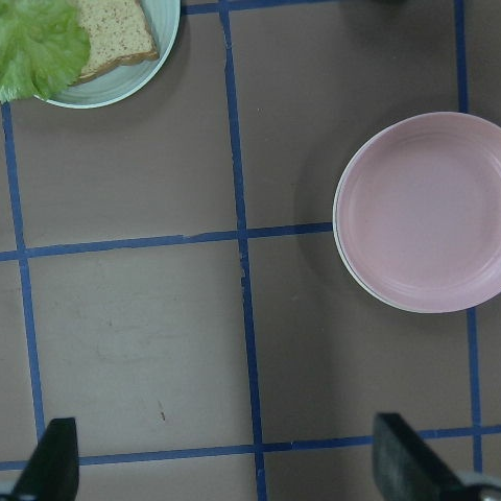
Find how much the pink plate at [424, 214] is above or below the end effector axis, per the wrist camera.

up: 2.3 in

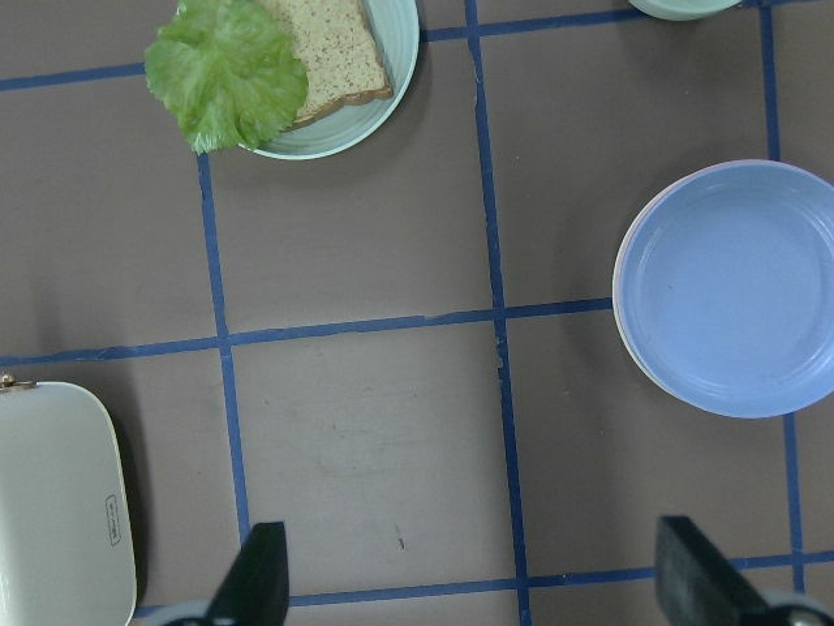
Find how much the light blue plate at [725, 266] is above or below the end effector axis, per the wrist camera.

up: 2.3 in

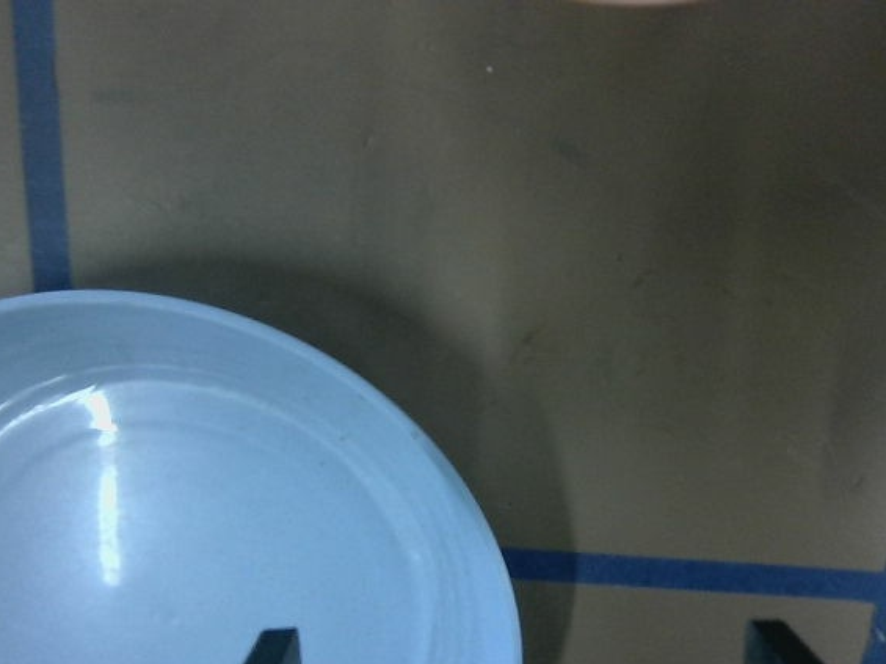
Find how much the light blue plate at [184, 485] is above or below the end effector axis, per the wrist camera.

up: 0.9 in

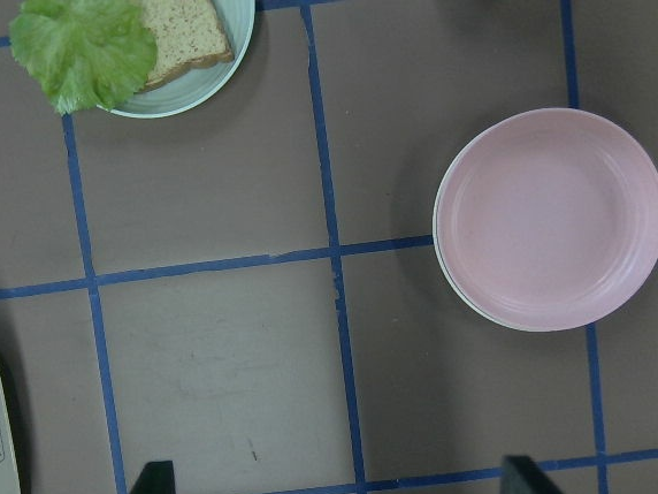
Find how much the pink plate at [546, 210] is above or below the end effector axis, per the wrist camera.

up: 3.3 in

